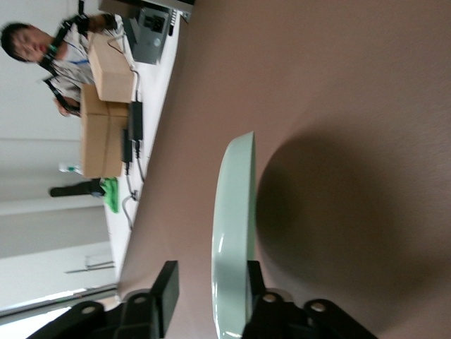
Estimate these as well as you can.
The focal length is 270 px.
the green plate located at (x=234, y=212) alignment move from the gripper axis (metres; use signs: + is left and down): [-0.01, -0.04]
